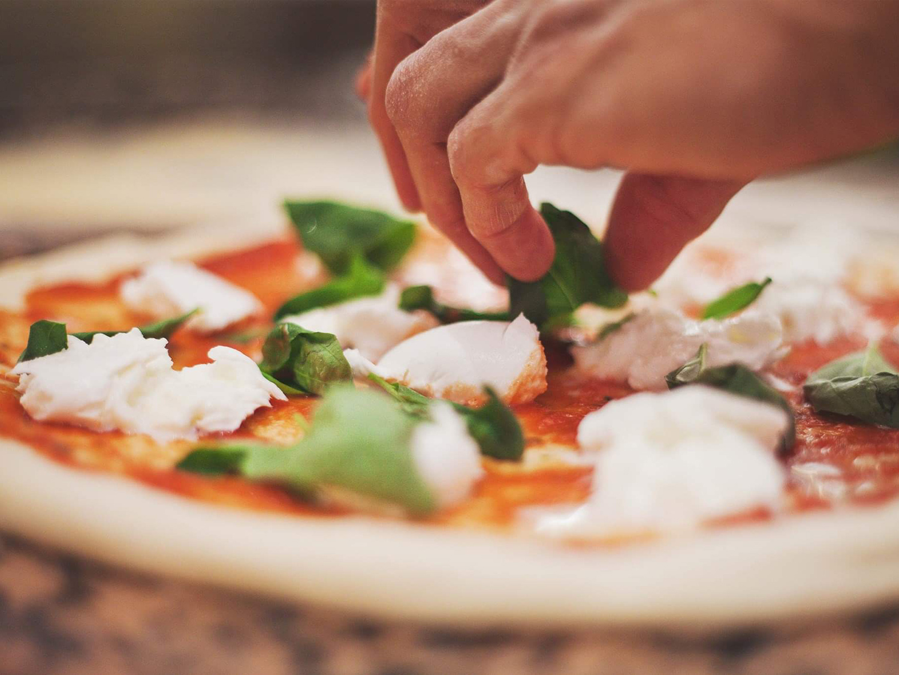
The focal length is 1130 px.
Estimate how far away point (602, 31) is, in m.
0.202
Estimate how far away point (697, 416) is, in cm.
20.2
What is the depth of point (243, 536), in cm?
19.3
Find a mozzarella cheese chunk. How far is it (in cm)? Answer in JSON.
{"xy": [141, 388], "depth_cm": 23.3}
